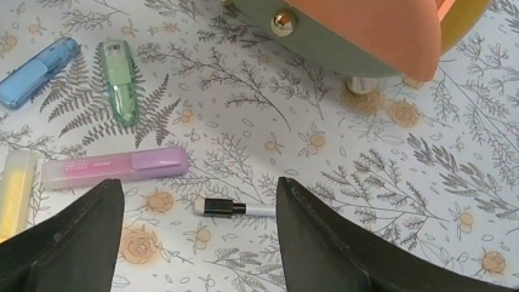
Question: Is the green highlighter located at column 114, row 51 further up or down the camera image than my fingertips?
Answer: up

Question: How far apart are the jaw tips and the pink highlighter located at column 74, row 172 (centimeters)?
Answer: about 25.5 cm

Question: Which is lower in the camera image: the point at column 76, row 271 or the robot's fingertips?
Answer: the point at column 76, row 271

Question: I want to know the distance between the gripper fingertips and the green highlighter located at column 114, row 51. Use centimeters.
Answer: about 30.6 cm

